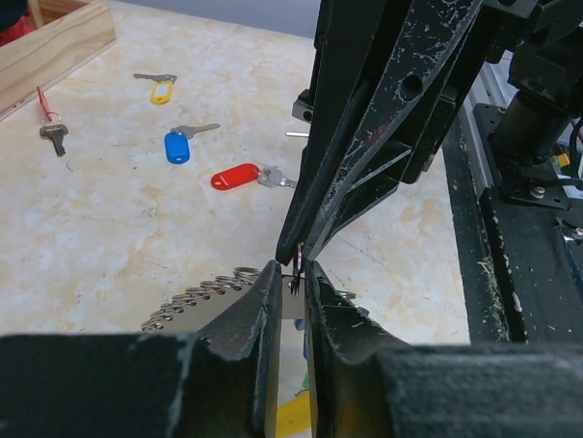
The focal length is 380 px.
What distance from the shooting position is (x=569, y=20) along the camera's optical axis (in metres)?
0.231

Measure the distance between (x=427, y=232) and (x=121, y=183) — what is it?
0.916ft

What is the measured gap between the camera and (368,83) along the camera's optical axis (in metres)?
0.139

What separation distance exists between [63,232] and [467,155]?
442 mm

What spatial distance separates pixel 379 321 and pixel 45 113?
37.4 cm

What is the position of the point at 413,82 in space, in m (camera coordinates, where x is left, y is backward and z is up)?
(-0.043, -0.134, 0.048)

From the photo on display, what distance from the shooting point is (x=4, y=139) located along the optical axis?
359 mm

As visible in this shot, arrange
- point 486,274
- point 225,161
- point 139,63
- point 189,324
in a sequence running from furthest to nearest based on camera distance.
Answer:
point 139,63 → point 225,161 → point 486,274 → point 189,324

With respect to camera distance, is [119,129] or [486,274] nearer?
[486,274]

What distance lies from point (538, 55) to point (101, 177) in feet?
1.379

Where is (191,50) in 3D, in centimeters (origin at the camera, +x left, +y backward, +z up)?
(14.5, -54.1, 24.2)

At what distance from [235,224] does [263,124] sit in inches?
6.21

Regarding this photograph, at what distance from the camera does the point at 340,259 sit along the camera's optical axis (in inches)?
12.09

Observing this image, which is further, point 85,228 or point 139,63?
point 139,63

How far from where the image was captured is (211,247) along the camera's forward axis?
0.300m

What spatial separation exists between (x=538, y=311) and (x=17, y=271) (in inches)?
15.35

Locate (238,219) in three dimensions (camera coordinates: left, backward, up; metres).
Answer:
(0.046, -0.324, 0.000)

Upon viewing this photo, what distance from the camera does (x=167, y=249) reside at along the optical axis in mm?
293

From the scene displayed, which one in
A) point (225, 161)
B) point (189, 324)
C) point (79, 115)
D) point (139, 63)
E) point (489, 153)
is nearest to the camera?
point (189, 324)

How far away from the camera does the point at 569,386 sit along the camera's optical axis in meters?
0.031

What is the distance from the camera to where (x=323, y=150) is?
0.468 feet

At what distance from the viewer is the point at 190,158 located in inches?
14.66

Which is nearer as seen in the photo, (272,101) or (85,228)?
(85,228)
